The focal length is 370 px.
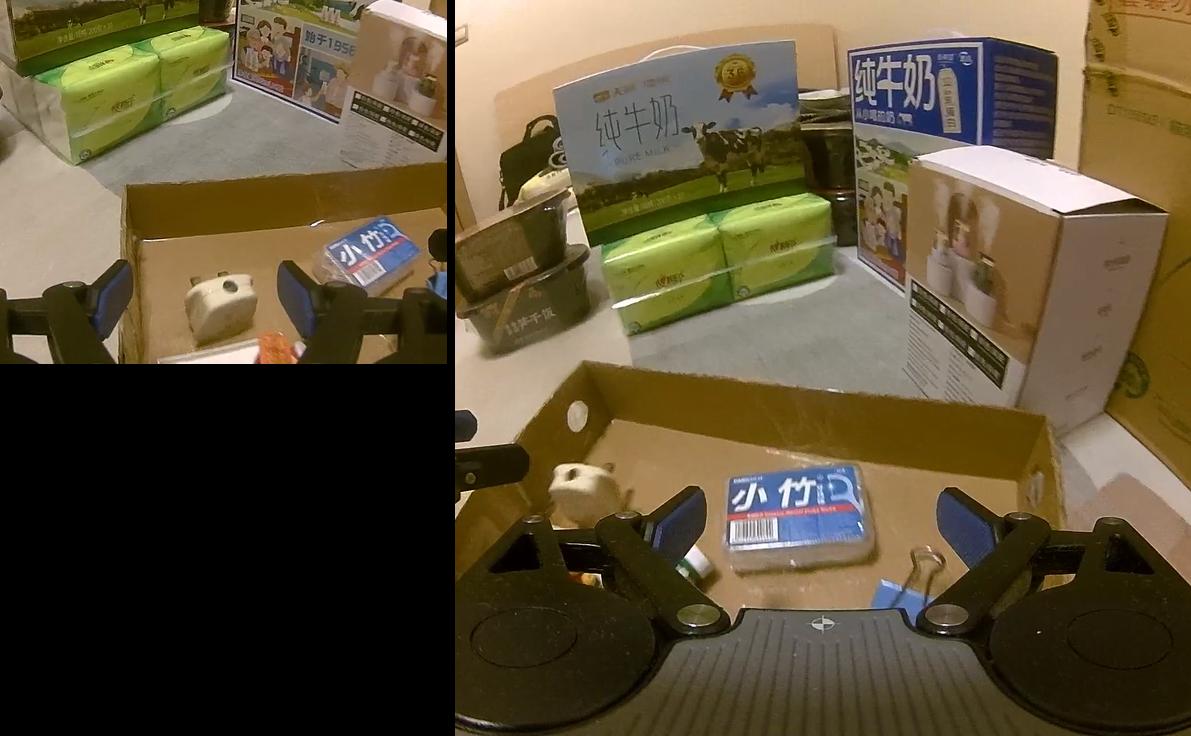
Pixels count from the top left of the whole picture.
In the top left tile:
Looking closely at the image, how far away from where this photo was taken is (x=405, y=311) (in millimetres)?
81

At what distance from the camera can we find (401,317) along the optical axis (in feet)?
0.27

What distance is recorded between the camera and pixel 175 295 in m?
0.27

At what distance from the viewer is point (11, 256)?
28.1 centimetres

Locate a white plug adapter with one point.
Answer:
(223, 306)

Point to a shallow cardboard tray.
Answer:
(267,195)

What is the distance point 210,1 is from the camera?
0.53 metres

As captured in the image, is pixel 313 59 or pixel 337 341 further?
pixel 313 59

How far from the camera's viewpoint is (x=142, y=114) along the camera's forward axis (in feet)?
1.38

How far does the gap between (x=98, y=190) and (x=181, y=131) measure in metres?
0.14

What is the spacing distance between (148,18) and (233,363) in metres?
0.40

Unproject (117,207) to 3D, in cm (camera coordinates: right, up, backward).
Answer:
(-9.9, -2.4, -34.0)

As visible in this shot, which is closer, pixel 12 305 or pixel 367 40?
pixel 12 305

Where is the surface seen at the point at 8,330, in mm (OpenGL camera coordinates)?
(-51, -35, -73)

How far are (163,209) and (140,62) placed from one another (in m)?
0.19

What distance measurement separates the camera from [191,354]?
22.4cm

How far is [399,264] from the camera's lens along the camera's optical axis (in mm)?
264

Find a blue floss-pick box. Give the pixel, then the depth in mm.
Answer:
(371, 253), 269 mm

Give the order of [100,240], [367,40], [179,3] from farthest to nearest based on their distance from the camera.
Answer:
[179,3], [367,40], [100,240]

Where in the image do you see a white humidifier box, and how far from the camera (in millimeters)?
(411, 80), 320 millimeters

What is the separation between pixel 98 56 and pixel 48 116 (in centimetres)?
9.1
